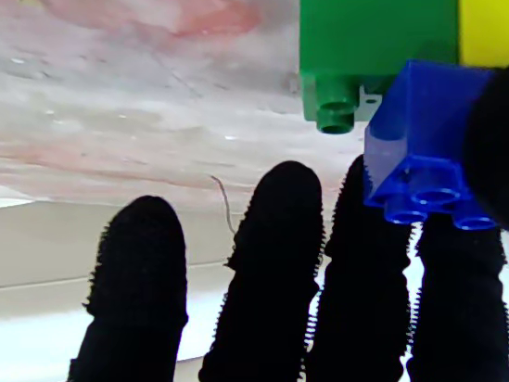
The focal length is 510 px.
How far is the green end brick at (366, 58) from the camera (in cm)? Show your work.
Real size ≈ 3.2 cm
Opposite edges: (300, 58), (457, 58)
Size in the image = 457 - 300 = 157 px
Depth = focal length · real size / size in the image = 510 · 3.2 / 157 = 10.4 cm
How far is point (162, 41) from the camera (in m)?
0.130
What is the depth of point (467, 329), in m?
0.118
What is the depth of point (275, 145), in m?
0.231
